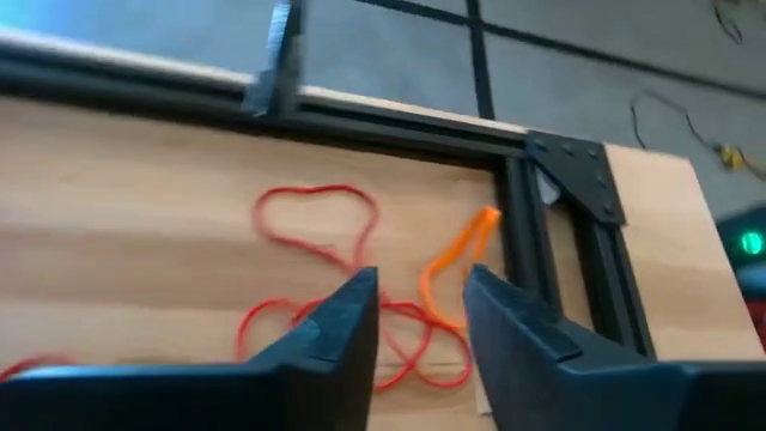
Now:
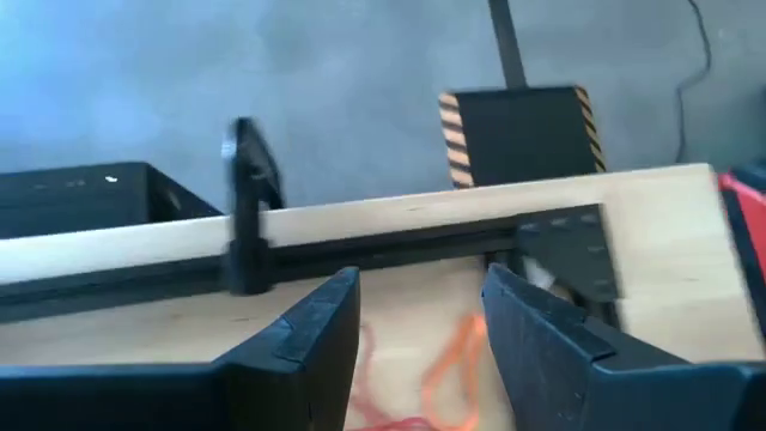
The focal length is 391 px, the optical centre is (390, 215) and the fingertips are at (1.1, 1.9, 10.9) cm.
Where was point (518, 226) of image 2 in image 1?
[527, 139]
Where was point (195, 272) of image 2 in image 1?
[218, 95]
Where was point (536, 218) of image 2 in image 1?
[544, 137]
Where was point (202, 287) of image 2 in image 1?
[224, 107]
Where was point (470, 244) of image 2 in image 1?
[482, 143]
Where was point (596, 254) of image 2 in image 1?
[602, 183]
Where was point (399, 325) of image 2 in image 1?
[404, 209]
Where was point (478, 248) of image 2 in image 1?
[488, 148]
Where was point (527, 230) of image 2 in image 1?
[536, 144]
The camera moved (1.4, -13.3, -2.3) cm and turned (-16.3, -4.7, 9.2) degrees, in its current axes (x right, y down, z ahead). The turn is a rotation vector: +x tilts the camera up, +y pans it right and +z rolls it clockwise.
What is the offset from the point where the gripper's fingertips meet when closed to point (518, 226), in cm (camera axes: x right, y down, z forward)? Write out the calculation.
In image 1: (527, 139)
Lens distortion: small
Without the rotation = (527, 139) rotated by (16.3, 4.7, -9.2) degrees = (557, -20)
Shift in y = -20 − 226 = -246 px
Pixels from centre = -20 − 215 = -235 px
Depth = (focal length × move down − pixels from centre × move ahead) / shift = (391 × (-13.3) − (-235) × (-2.3)) / (-246) = (-5200.3 − 540.5) / (-246) = -5740.8 / (-246) = 23.3 cm
Right of the camera = (x − centre x) × depth / focal length = (518 − 390) × 23.3 / 391 = 7.6 cm
Down from the camera = (y − centre y) × depth / focal length = (226 − 215) × 23.3 / 391 = 0.7 cm
From the fingertips = (right, down, depth) − fingertips = (7.6, 0.7, 23.3) − (1.1, 1.9, 10.9) = (6.5, -1.2, 12.4) cm
Between the fingers? no
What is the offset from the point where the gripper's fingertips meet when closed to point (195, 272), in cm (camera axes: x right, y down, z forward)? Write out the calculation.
In image 1: (218, 95)
Lens distortion: small
Without the rotation = (218, 95) rotated by (16.3, 4.7, -9.2) degrees = (208, -3)
Shift in y = -3 − 272 = -275 px
Pixels from centre = -3 − 215 = -218 px
Depth = (focal length × move down − pixels from centre × move ahead) / shift = (391 × (-13.3) − (-218) × (-2.3)) / (-275) = (-5200.3 − 501.4) / (-275) = -5701.7 / (-275) = 20.7 cm
Right of the camera = (x − centre x) × depth / focal length = (195 − 390) × 20.7 / 391 = -10.3 cm
Down from the camera = (y − centre y) × depth / focal length = (272 − 215) × 20.7 / 391 = 3.0 cm
From the fingertips = (right, down, depth) − fingertips = (-10.3, 3.0, 20.7) − (1.1, 1.9, 10.9) = (-11.4, 1.1, 9.8) cm
Between the fingers? no
